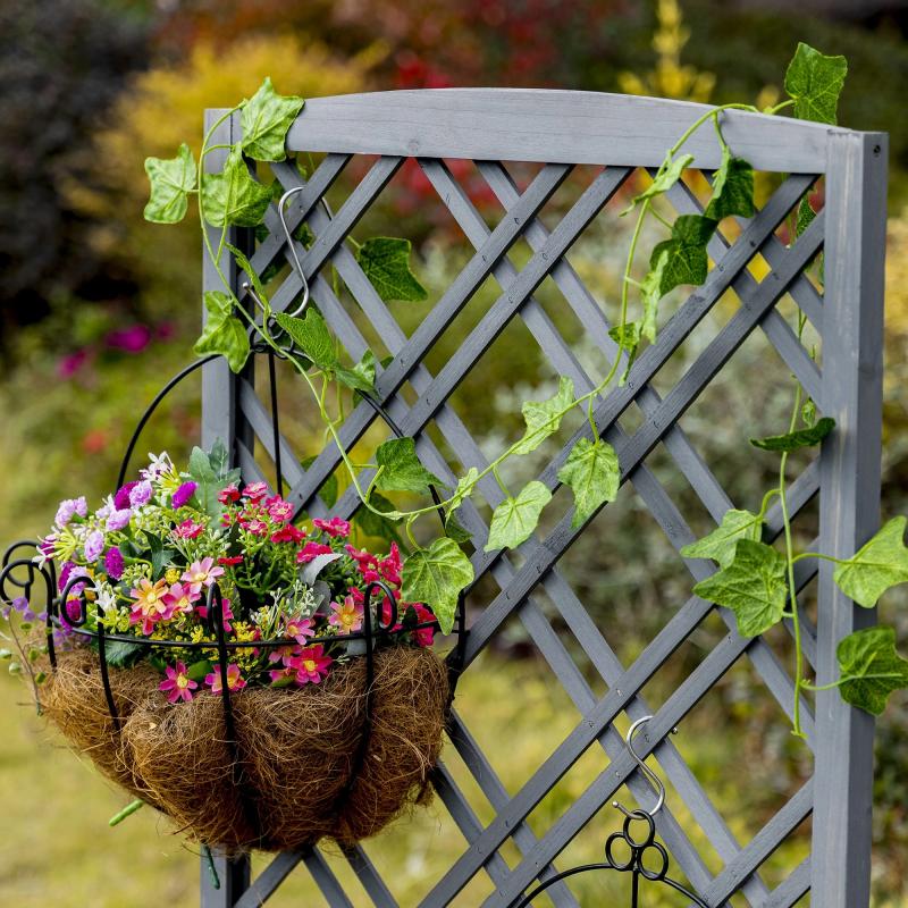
1. Check whether the green leaf at pixel 437,579 measures more than 0.12 m from side to side.
no
2. What distance is the metal s-hook at pixel 642,770 from the camera at in m?
around 1.58 m
3. How wide is the metal s-hook at pixel 642,770, for grasping purposes in m?
around 0.04 m
4. Measure the straight-line distance from the metal s-hook at pixel 642,770 to the green leaf at pixel 437,579. Measure in m.
around 0.24 m
5. Could you tell me how long the metal s-hook at pixel 642,770 is in the real world in m?
around 0.08 m
